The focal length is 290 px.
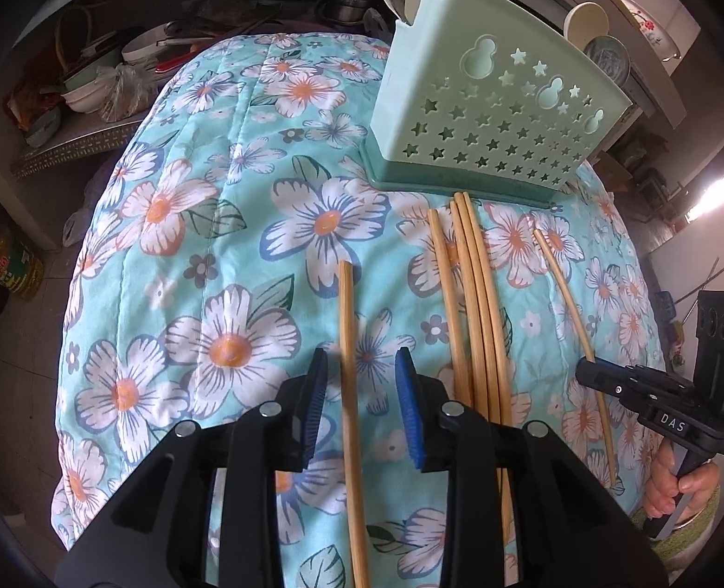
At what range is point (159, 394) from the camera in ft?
0.332

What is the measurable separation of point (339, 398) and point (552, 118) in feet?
0.702

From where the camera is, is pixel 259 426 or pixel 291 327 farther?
pixel 291 327

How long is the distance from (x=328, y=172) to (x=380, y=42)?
0.879ft

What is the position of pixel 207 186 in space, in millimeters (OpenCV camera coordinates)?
(-88, -60, 136)

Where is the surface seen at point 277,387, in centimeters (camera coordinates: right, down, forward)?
(-3.7, 4.1, 11.6)

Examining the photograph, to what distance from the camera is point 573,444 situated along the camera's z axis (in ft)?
0.453

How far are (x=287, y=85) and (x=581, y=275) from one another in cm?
30.2

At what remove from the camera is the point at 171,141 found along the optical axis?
14.6cm

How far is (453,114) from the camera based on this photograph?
0.437 ft

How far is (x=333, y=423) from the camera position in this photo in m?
0.116

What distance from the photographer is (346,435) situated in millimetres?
114

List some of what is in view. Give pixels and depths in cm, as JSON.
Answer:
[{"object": "floral quilted cloth", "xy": [211, 252], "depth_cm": 12.9}]

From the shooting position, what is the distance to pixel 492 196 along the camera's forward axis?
0.646ft

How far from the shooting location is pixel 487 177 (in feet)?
0.600

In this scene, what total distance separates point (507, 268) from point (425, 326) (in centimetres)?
7.8

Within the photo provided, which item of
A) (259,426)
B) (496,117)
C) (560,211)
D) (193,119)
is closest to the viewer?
(259,426)
